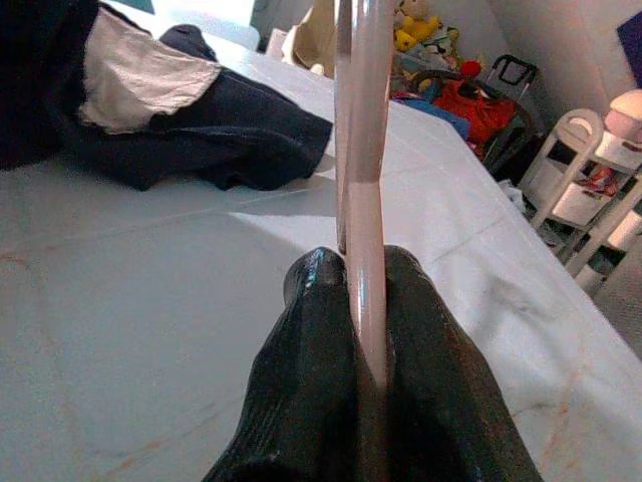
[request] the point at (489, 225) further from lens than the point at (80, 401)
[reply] Yes
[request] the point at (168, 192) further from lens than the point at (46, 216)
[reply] Yes
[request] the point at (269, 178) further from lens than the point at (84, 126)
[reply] Yes
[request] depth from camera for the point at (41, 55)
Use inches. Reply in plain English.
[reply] The camera depth at the point at (41, 55) is 7.1 inches.
